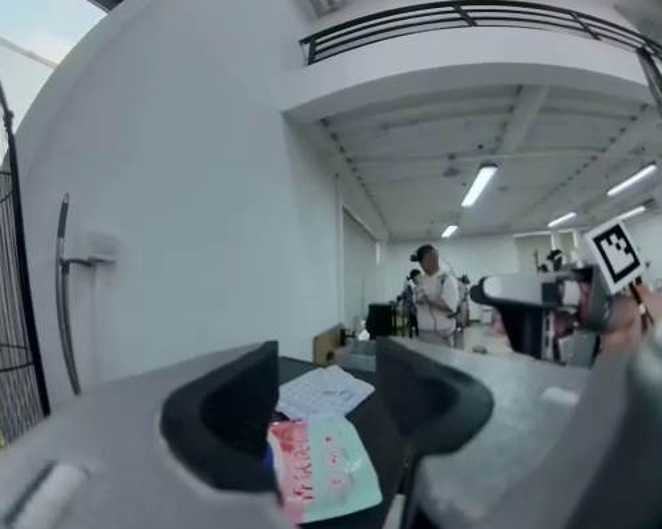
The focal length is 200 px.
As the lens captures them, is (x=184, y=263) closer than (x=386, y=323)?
Yes

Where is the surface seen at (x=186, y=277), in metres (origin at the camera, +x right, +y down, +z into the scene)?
(-0.551, 0.061, 0.667)

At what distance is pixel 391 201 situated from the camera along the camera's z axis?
3.48 meters

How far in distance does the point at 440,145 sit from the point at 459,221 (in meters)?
3.26

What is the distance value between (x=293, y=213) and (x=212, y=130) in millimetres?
760

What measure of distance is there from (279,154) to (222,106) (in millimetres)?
511

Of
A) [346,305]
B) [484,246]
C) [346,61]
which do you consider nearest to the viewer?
[346,61]

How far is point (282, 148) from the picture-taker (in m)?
1.23

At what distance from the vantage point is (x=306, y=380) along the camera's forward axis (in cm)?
54.7

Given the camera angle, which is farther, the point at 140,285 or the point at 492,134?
the point at 492,134

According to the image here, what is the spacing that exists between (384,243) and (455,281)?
373.2cm

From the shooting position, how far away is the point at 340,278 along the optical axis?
2147mm

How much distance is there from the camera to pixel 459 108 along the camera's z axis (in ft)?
4.23

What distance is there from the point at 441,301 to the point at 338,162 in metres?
1.81

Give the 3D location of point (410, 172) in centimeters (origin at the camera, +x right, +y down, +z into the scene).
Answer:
(108.4, -122.8, 243.8)

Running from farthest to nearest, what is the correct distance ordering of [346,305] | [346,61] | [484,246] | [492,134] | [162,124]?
[484,246] → [346,305] → [492,134] → [346,61] → [162,124]

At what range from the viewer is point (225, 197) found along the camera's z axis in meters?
0.82

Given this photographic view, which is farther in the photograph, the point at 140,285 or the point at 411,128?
the point at 411,128

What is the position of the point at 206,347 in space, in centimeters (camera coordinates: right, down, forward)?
(-51.3, 36.2, 73.6)

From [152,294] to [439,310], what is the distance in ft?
6.89

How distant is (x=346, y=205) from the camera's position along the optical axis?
2.81 meters

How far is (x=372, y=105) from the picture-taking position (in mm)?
1382

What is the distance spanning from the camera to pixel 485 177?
1853mm
